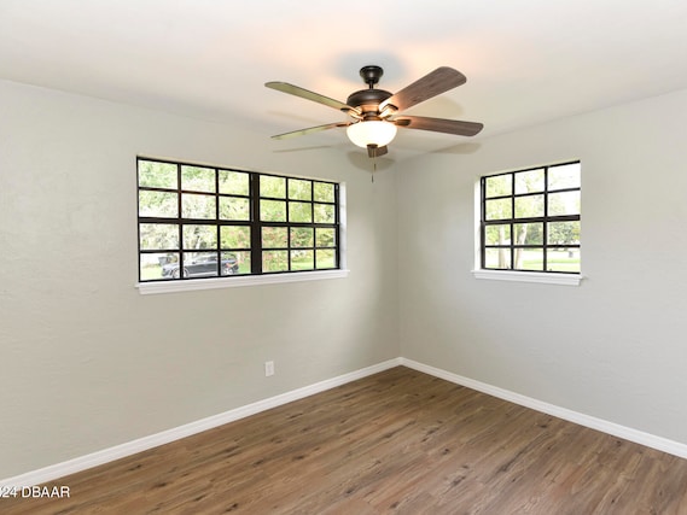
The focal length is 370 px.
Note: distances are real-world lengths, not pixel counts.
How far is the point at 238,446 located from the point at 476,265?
265cm

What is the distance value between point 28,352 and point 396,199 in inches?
139

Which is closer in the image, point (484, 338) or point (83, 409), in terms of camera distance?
point (83, 409)

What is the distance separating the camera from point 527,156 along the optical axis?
319cm

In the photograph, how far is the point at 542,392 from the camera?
316 cm

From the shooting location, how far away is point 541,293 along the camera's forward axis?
3.15 metres

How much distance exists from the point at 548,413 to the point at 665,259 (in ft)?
5.07

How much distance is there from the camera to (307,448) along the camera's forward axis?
8.94 feet

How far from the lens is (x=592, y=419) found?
2.85 m

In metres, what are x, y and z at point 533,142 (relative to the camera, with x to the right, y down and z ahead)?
(1.66, -1.00, 3.15)

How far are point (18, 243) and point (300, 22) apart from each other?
2158 millimetres

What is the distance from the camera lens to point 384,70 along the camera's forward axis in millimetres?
2130

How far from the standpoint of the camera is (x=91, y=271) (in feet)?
8.47

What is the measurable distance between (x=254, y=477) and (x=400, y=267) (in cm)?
272

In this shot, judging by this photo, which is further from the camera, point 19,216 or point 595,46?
point 19,216

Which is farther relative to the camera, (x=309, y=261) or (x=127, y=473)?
(x=309, y=261)

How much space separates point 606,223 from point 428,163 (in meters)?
1.86

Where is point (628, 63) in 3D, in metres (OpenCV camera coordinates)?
(1.63, -1.11, 2.02)

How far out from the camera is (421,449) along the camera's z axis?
2.65m

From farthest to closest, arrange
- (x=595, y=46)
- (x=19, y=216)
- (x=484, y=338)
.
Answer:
1. (x=484, y=338)
2. (x=19, y=216)
3. (x=595, y=46)

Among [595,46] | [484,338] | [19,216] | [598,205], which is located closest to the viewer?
[595,46]

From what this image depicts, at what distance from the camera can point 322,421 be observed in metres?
3.11

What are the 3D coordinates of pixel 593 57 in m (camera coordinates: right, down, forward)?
(1.38, -1.10, 1.96)
